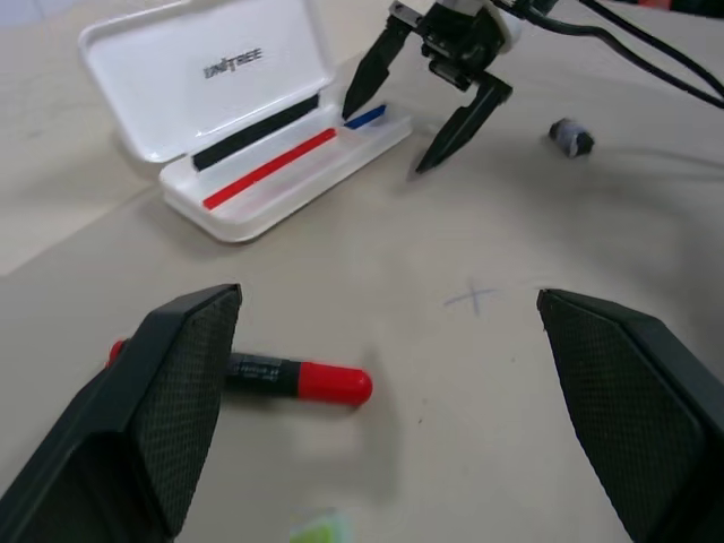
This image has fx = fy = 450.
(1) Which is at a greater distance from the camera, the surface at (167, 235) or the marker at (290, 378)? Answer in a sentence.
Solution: Of the surface at (167, 235) and the marker at (290, 378), the one sitting further away is the surface at (167, 235).
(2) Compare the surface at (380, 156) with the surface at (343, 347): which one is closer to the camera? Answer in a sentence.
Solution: Between the surface at (380, 156) and the surface at (343, 347), the one more in the foreground is the surface at (343, 347).
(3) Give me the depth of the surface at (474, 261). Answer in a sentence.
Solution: The z-distance from the camera to the surface at (474, 261) is 257 millimeters.
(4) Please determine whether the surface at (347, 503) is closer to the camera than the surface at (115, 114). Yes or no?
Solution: yes
